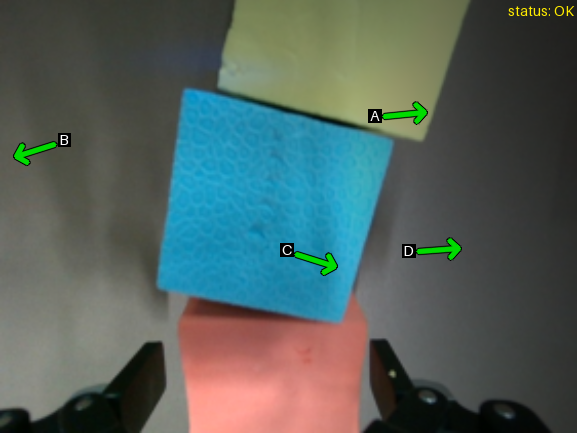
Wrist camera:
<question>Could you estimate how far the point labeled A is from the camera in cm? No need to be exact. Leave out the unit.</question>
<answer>9</answer>
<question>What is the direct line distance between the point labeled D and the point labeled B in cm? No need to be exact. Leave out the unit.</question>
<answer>21</answer>
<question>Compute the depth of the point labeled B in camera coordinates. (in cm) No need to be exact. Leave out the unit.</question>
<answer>15</answer>
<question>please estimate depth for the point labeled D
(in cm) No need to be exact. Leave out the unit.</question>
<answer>17</answer>
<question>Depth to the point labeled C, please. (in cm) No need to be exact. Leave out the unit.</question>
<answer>10</answer>
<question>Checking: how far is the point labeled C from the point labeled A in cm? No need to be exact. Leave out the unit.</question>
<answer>5</answer>
